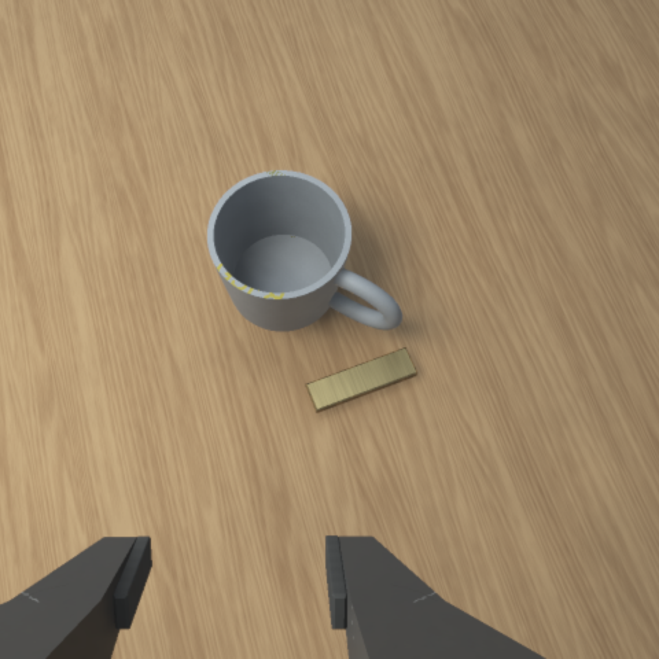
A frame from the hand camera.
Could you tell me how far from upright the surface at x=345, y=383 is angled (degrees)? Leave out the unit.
90

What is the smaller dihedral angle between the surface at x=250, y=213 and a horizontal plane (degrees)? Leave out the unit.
86

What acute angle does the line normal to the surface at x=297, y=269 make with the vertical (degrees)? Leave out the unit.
0

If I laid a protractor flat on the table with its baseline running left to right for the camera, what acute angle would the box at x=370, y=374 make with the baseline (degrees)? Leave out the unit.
22

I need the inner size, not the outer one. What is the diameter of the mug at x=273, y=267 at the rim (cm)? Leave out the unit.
7

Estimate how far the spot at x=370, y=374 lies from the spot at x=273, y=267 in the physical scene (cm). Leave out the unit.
9

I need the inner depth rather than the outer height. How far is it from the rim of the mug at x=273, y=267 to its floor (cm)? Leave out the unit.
6

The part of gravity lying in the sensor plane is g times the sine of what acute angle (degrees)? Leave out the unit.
20

